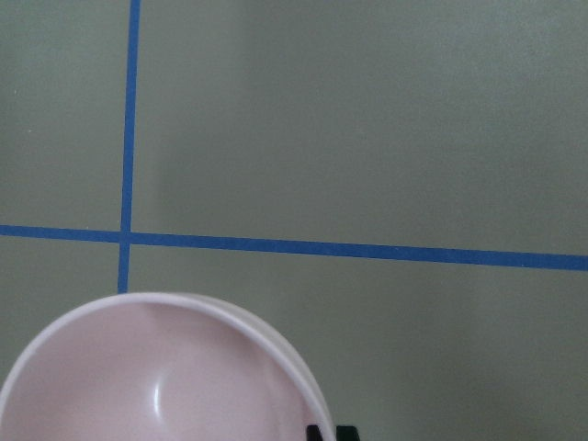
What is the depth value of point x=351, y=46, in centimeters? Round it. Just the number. 32
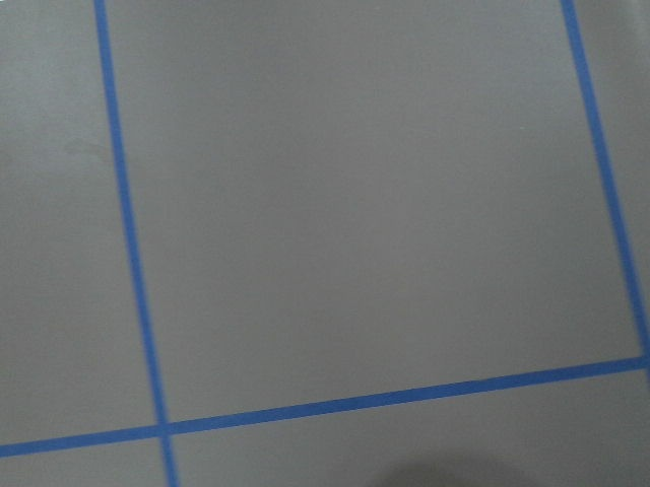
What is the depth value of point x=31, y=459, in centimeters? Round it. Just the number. 40
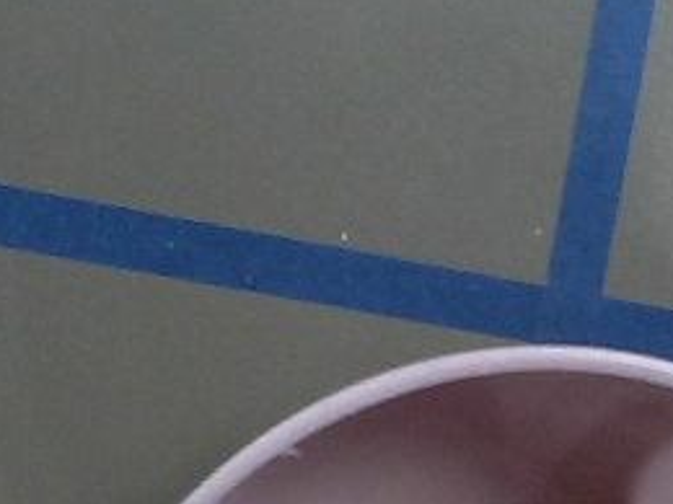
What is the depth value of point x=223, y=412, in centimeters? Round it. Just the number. 20
